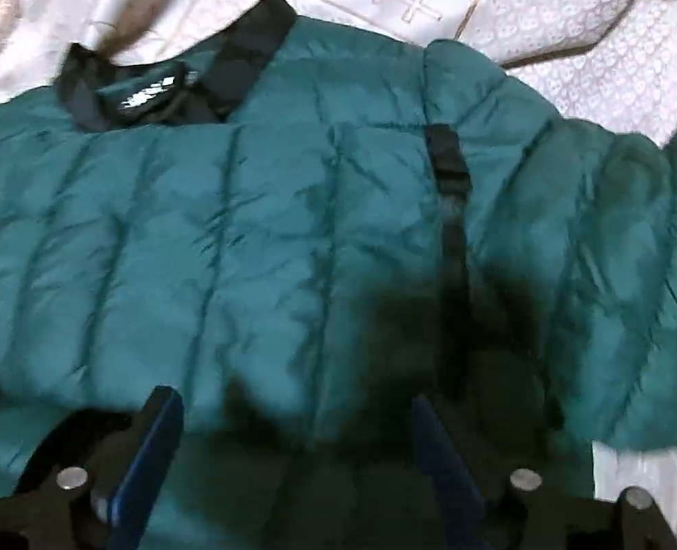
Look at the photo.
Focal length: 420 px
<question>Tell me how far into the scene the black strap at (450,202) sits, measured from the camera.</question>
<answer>6.5 inches</answer>
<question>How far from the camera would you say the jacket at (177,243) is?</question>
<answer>6.9 inches</answer>
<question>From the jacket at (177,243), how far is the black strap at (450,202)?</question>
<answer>4.6 inches</answer>
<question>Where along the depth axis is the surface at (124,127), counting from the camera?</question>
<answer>8.3 inches</answer>
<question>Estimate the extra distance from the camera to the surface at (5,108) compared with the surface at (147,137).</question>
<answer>1.4 inches</answer>
